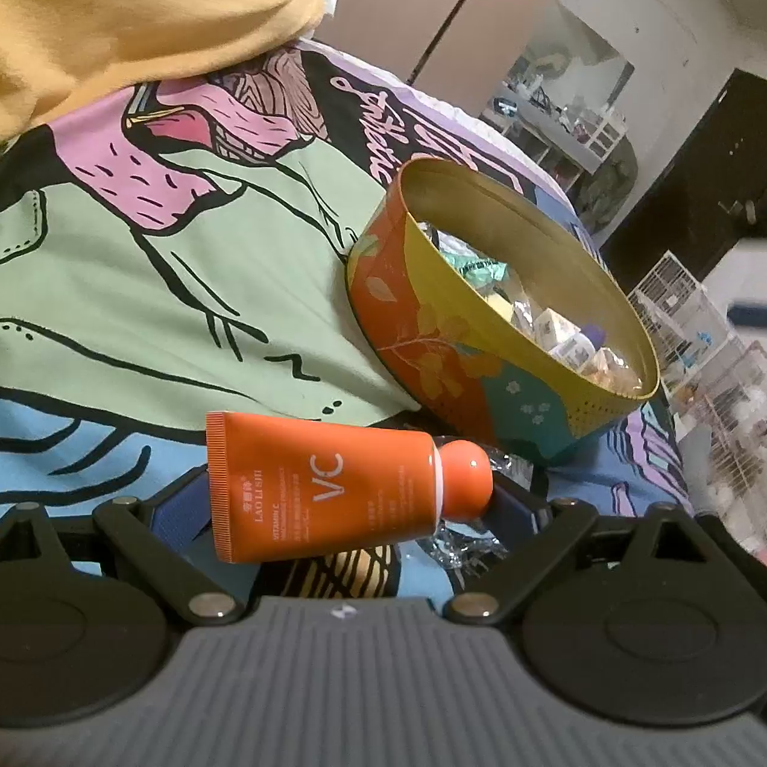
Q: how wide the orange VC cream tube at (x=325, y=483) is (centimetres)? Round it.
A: 4 centimetres
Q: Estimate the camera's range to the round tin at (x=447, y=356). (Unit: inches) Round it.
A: 10 inches
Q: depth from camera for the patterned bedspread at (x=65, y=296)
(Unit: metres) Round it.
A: 0.20 metres
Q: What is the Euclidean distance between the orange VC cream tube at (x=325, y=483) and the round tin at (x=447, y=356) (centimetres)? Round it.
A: 16 centimetres
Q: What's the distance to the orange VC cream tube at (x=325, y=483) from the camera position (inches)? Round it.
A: 5 inches
